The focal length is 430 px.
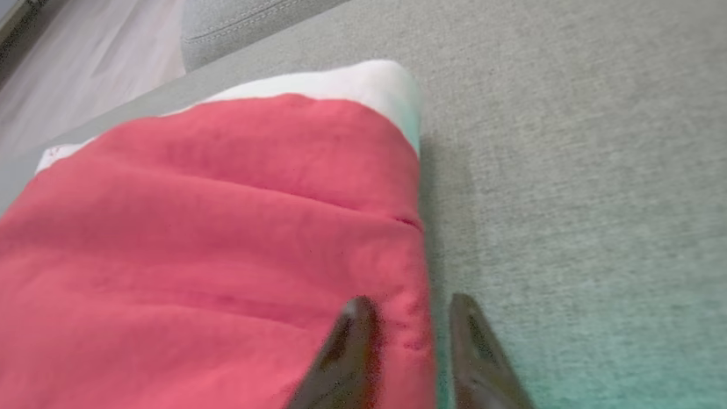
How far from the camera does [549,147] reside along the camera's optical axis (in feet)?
0.423

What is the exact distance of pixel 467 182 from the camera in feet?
0.437

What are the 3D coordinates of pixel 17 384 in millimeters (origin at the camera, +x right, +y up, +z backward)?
(-87, -45, -108)

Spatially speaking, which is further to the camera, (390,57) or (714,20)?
(390,57)

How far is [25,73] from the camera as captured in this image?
208.9 cm

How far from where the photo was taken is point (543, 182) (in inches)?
4.81

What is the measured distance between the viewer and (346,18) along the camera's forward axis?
0.252 meters

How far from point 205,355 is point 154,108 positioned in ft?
0.723

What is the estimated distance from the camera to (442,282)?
115 mm

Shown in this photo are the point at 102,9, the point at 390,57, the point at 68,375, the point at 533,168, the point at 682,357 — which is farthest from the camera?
the point at 102,9

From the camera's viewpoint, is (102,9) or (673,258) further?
(102,9)

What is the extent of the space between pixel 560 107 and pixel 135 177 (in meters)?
0.126

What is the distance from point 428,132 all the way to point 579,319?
8.3cm

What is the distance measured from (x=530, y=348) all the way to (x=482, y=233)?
36mm

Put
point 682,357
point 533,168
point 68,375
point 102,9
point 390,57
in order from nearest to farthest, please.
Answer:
point 682,357 < point 68,375 < point 533,168 < point 390,57 < point 102,9

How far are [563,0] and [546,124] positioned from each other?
0.230 ft

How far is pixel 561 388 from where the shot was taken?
87mm

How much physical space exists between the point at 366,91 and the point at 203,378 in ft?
0.278

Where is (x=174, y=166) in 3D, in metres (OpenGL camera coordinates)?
(-0.052, 0.010, -0.128)

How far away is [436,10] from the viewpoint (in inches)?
8.29

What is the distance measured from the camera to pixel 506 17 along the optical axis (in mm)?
182

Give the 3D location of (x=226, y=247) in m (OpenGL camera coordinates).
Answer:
(-0.035, -0.011, -0.113)
